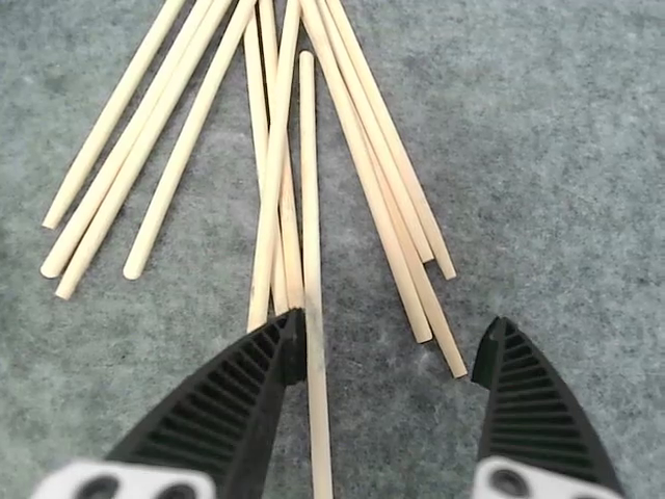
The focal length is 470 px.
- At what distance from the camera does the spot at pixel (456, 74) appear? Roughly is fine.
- That's 7 inches.
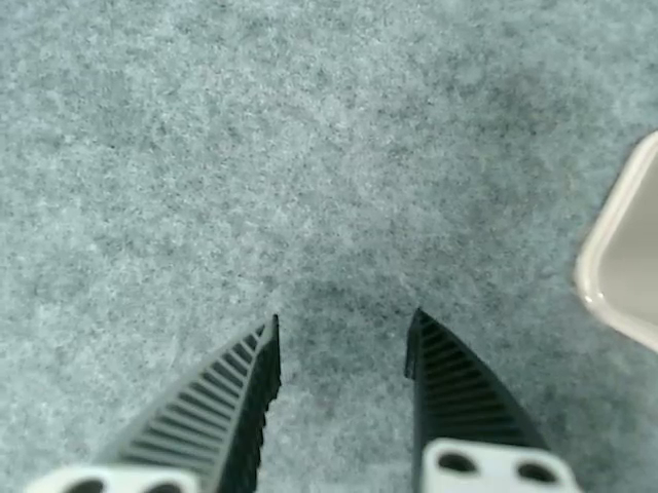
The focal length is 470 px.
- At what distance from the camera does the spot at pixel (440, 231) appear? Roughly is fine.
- That's 5 inches.
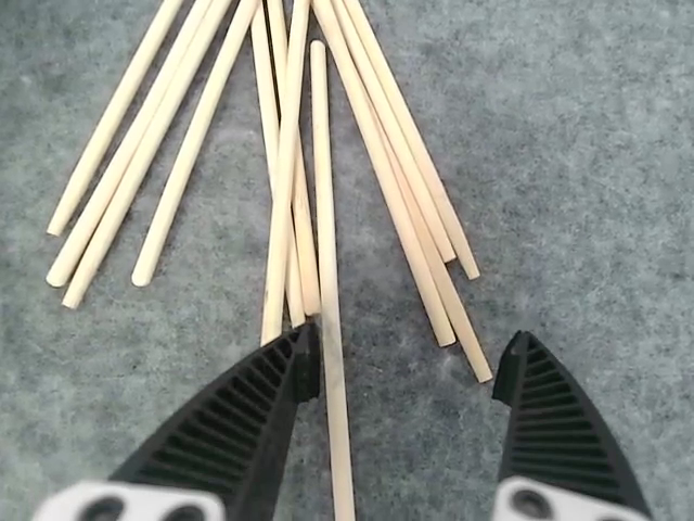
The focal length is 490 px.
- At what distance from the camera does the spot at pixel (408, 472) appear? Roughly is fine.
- That's 6 inches.
